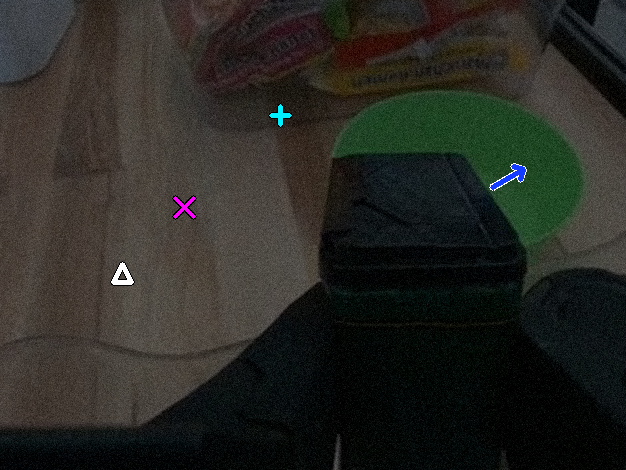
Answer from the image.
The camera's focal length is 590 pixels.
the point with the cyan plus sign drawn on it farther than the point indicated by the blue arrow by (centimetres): 7.6
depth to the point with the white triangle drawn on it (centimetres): 29.9
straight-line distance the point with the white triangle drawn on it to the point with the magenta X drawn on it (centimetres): 5.1
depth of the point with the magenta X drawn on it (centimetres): 33.0
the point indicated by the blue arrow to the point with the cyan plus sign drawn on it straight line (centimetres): 15.8
